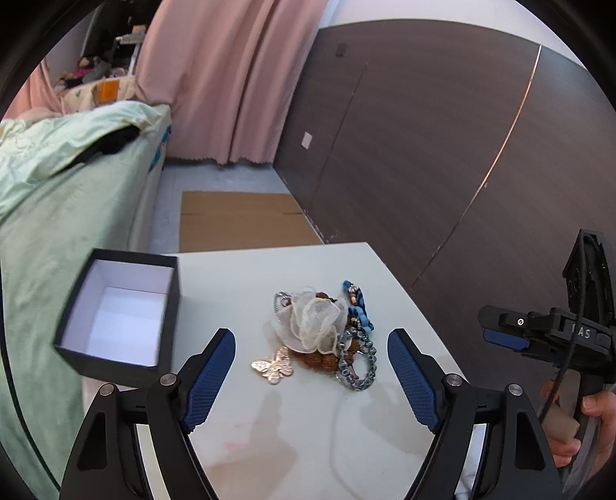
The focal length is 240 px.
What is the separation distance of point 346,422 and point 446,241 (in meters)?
0.602

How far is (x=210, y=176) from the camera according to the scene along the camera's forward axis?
1345 mm

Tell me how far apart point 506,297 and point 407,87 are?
77.1 cm

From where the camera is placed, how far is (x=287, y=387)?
205mm

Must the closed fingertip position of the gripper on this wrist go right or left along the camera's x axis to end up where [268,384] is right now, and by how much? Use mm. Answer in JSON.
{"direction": "left", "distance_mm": 39}

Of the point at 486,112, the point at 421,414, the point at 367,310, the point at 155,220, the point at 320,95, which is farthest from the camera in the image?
the point at 320,95

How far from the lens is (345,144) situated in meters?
0.963

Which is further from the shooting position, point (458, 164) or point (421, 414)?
point (458, 164)

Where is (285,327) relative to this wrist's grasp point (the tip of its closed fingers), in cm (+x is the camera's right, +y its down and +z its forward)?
(-2.5, 2.5, 10.2)

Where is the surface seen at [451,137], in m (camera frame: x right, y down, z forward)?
(0.423, -0.390, 0.540)

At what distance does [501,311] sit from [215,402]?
0.247 m

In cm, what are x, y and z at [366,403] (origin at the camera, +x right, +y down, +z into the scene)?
(5.8, 14.0, 21.2)

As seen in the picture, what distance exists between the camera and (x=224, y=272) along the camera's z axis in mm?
282

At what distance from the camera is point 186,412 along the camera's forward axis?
2.28 inches

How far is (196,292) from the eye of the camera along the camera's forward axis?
0.811ft

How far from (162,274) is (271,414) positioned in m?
0.170

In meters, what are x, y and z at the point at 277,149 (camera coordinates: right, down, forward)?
(-0.239, -0.880, 1.598)

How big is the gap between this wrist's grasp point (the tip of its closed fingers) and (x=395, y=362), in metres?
0.052

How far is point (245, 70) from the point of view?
1.007 m

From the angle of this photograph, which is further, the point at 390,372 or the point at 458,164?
the point at 458,164

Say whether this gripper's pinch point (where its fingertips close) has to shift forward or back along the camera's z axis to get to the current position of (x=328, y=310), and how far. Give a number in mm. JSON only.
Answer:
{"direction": "forward", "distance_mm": 112}

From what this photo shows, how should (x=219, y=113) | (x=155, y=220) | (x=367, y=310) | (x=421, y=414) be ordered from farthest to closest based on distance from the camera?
(x=219, y=113) → (x=155, y=220) → (x=367, y=310) → (x=421, y=414)

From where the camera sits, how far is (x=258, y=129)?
4.448 ft

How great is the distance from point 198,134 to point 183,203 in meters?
0.545

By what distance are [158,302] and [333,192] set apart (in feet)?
3.228

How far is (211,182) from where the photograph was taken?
4.253 ft
